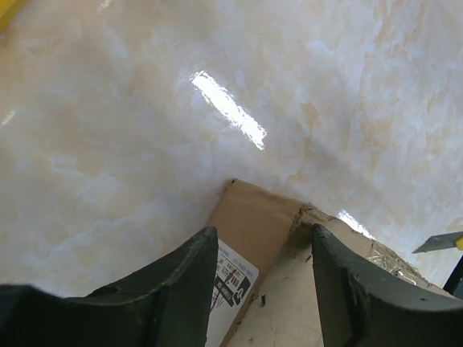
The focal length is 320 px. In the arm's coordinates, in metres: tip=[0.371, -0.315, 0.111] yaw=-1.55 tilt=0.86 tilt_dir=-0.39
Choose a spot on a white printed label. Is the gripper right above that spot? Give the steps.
White printed label: at (236, 275)
Where the gripper would land: (239, 221)
Error right in the image ≈ -0.008 m
Error up in the image ≈ -0.024 m
Image right, in the arm's axes = (cos(yaw), sin(yaw)) = (cos(-1.55), sin(-1.55)) = (0.021, -1.000)
Image up, in the arm's axes = (-sin(yaw), cos(yaw)) = (1.000, 0.021)
Move = error right * image right + error up * image up = -0.008 * (0.021, -1.000) + (-0.024) * (1.000, 0.021) = (-0.024, 0.007) m
New position = tip + move = (0.371, -0.315) + (-0.024, 0.007) = (0.347, -0.308) m
Length of the move = sqrt((-0.024)^2 + 0.007^2) = 0.025 m
Lined up (within 0.02 m)? 0.025 >= 0.02, so no
